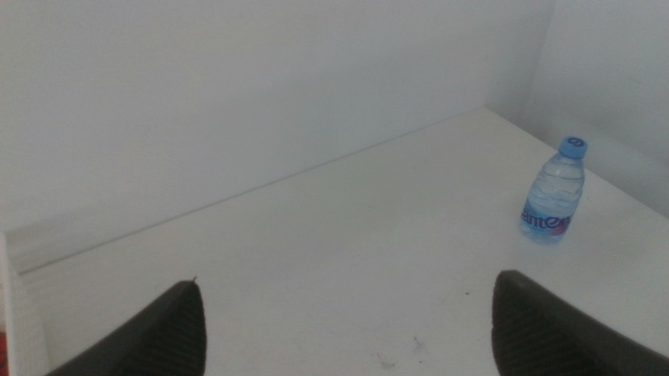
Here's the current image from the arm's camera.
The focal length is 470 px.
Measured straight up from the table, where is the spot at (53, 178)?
Its height is 0.139 meters.
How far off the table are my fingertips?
The tips are 0.415 meters up.
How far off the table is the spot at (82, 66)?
Its height is 0.273 meters.
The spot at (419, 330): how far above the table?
Its height is 0.000 meters.
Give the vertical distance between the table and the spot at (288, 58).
Its height is 0.216 meters.
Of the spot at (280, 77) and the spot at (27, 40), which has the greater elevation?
The spot at (27, 40) is higher.
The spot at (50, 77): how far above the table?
Its height is 0.270 meters.
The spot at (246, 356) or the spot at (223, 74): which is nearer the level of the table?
The spot at (246, 356) is lower.
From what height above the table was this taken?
The camera is at 0.515 meters.
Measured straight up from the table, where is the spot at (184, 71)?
Its height is 0.236 meters.
